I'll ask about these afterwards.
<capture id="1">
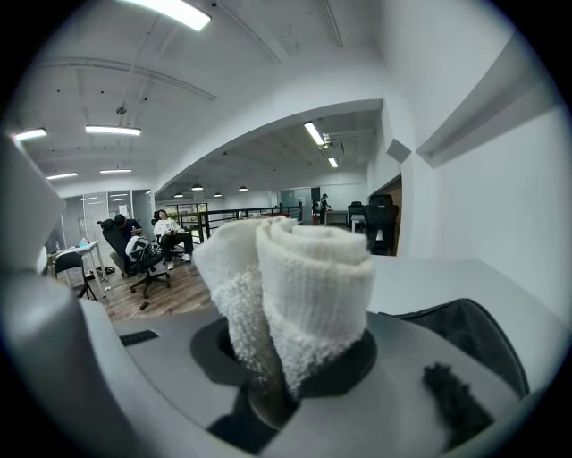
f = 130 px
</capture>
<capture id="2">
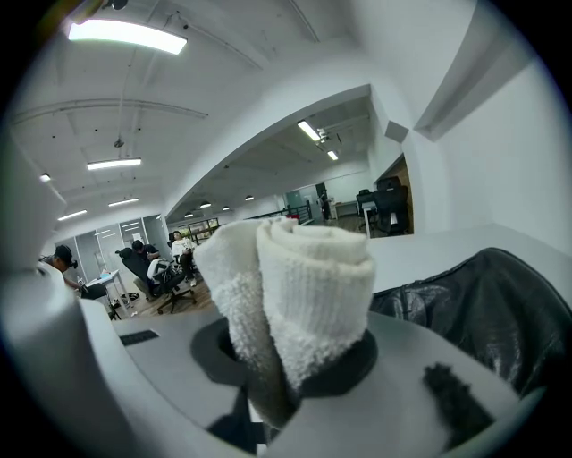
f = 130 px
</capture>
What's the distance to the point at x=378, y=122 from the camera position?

179 cm.

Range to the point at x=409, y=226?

165 cm.

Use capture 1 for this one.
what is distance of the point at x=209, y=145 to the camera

212 cm.

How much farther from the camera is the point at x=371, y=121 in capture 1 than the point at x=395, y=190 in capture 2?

89 cm.

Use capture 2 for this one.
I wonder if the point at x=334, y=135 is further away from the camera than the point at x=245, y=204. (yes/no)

No.

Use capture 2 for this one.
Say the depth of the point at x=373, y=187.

467 cm.

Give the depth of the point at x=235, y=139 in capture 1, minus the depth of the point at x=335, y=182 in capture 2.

-345 cm.

